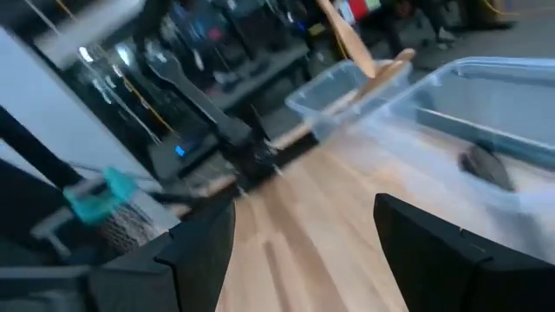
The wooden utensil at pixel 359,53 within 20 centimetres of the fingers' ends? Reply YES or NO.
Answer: NO
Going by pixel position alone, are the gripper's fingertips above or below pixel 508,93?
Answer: below
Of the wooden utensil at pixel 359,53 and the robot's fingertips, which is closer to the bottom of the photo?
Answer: the robot's fingertips
